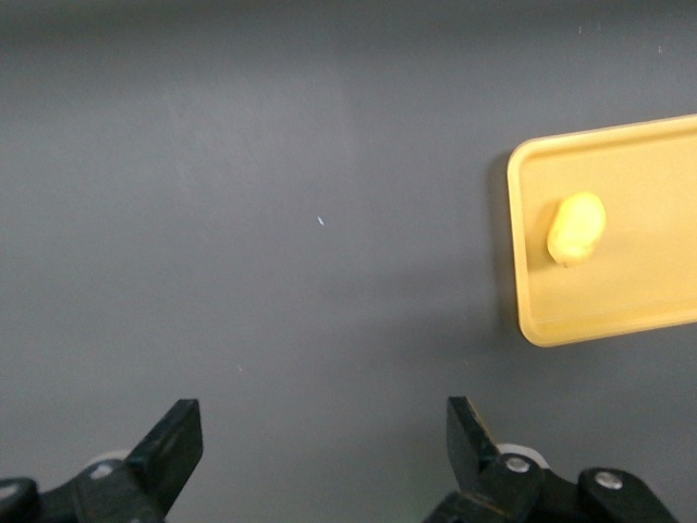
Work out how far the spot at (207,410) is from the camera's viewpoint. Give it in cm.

Maybe 57.3 centimeters.

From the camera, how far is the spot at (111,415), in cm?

The spot at (111,415) sits about 56.8 centimeters away.

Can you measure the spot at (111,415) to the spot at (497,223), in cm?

~57.6 centimeters

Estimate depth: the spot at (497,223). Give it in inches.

It's 21.5 inches away.

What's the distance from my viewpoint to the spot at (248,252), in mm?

It's roughly 537 millimeters from the lens.

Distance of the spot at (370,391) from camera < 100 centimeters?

Yes.

